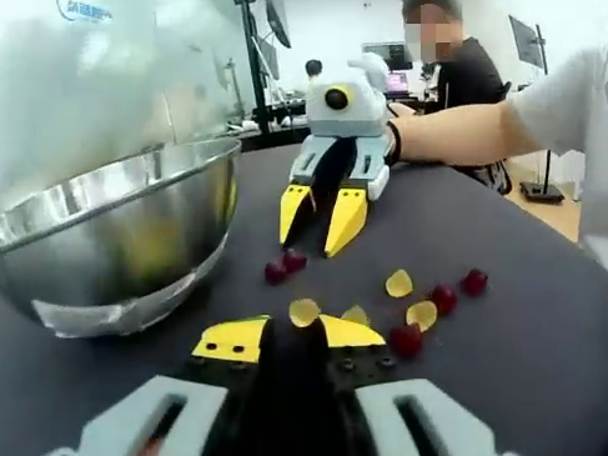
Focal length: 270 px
The distance of the surface at x=397, y=69 from the yellow candy at pixel x=305, y=311 is about 3.500 meters.
Between the yellow candy at pixel x=305, y=311 and the bowl at pixel x=110, y=231, the one more in the foreground is the bowl.
In camera coordinates, the surface at x=418, y=181 has a depth of 0.312 meters.
The depth gap between the surface at x=358, y=256 and the farther surface at x=397, y=69 is 2.552 meters.
In this image, the depth of the surface at x=348, y=151 is roughly 0.276 meters.
As the crow flies, the surface at x=326, y=19 to the bowl at pixel x=110, y=231 is 3.886 meters.
The distance from the camera to the surface at x=326, y=19 is 2.740 meters.
The depth at the surface at x=115, y=169 is 0.208 meters.
